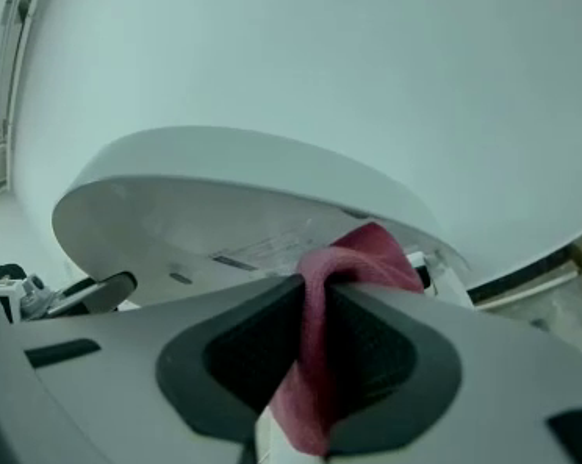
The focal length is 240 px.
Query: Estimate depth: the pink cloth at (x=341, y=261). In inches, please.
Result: 4.4 in
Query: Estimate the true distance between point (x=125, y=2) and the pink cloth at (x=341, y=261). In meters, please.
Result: 1.200 m
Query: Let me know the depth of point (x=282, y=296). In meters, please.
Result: 0.096 m
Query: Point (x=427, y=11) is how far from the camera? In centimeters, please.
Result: 33.9 cm
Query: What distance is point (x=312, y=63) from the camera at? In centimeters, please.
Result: 50.6 cm
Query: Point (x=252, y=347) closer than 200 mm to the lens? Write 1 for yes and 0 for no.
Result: 1
